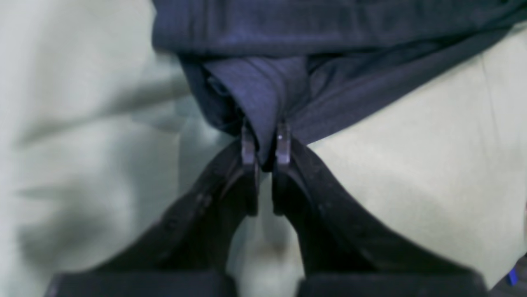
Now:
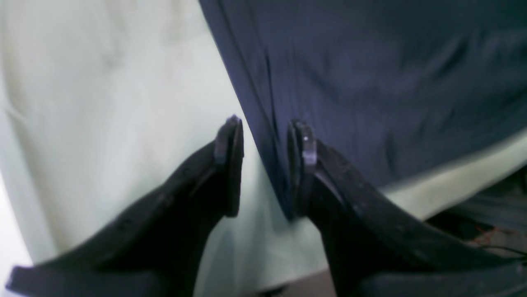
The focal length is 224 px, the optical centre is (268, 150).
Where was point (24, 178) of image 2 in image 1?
out of view
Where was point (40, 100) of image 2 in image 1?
out of view
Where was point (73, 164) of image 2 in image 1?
out of view
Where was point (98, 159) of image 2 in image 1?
out of view
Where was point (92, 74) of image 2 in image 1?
out of view
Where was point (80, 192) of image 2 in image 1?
out of view
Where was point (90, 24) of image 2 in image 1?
out of view
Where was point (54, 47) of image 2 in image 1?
out of view
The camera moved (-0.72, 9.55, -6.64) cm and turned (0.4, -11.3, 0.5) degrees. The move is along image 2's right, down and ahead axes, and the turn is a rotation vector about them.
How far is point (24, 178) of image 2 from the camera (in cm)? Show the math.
Match in image 1: out of view, so can't triangulate
Estimated depth: about 20.0 cm
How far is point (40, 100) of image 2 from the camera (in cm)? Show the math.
Match in image 1: out of view, so can't triangulate
Estimated depth: about 20.0 cm
